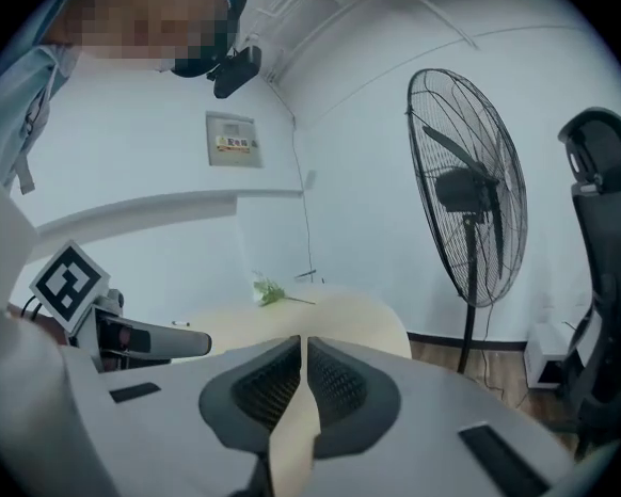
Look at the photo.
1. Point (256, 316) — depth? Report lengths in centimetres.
56.5
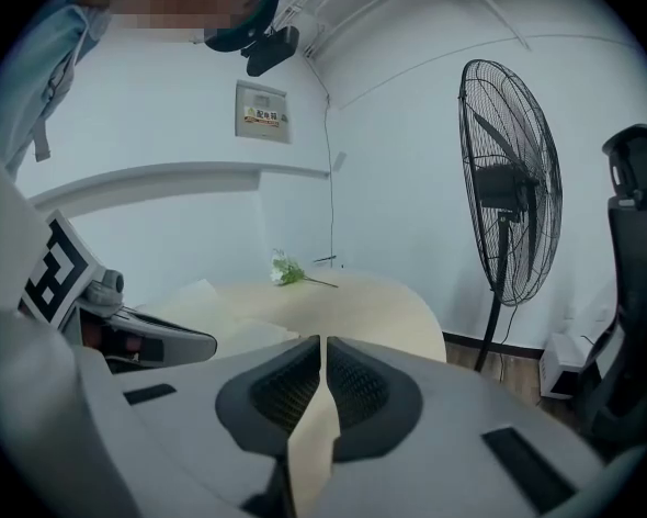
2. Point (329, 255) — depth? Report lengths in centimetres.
165.7
